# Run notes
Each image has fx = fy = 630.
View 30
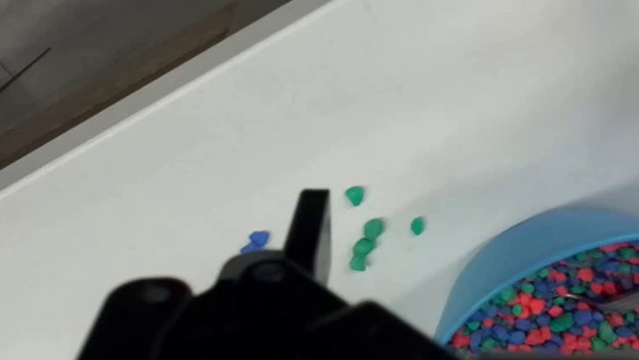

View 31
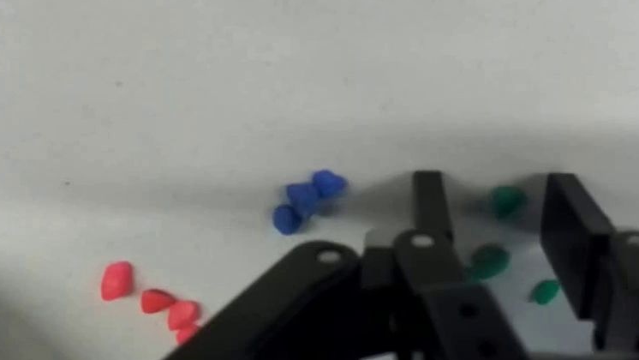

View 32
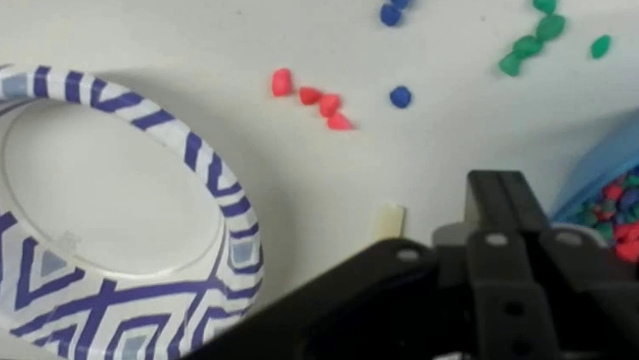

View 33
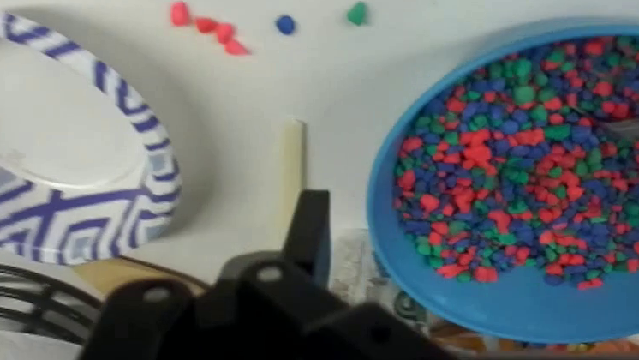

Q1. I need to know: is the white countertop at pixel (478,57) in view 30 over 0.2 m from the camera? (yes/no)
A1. yes

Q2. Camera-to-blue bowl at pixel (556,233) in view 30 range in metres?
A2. 0.25 m

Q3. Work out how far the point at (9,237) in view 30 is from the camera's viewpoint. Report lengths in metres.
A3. 0.29 m

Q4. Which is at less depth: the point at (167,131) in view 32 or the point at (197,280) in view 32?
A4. the point at (167,131) in view 32

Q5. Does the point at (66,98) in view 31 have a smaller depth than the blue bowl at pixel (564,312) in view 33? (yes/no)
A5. yes

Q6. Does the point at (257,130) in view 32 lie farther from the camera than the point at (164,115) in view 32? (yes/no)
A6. yes

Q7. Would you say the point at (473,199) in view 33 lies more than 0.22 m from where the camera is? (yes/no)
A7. yes

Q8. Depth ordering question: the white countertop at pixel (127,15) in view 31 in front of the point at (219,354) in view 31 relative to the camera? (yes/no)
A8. no

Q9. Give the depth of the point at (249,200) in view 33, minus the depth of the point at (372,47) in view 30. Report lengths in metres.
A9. 0.11 m

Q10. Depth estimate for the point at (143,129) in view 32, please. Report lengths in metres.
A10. 0.23 m

